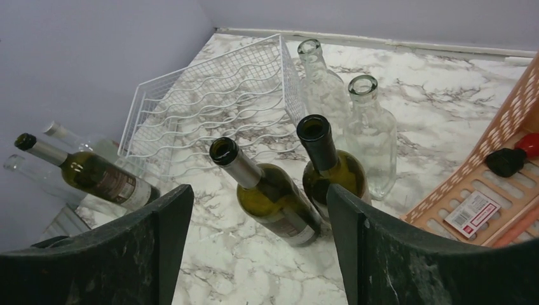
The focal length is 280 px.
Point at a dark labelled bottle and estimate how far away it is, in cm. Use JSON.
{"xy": [334, 168], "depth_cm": 28.0}
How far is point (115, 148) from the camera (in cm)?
65.8
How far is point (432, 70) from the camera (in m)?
0.563
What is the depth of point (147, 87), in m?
0.863
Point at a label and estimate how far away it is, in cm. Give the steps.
Location: (478, 208)
Opposite edges: (456, 229), (488, 197)
Span in pixels = sqrt((488 - 456)^2 + (229 - 197)^2) = 45 px
Physical span ≈ 6.7 cm
Depth = focal length * physical span / span in pixels = 280 * 6.7 / 45 = 41.7 cm
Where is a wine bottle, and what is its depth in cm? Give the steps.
Location: (274, 203)
Opposite edges: (244, 210), (284, 170)
Span in pixels = sqrt((284 - 244)^2 + (210 - 170)^2) = 57 px
Physical span ≈ 6.5 cm
Depth = focal length * physical span / span in pixels = 280 * 6.5 / 57 = 31.9 cm
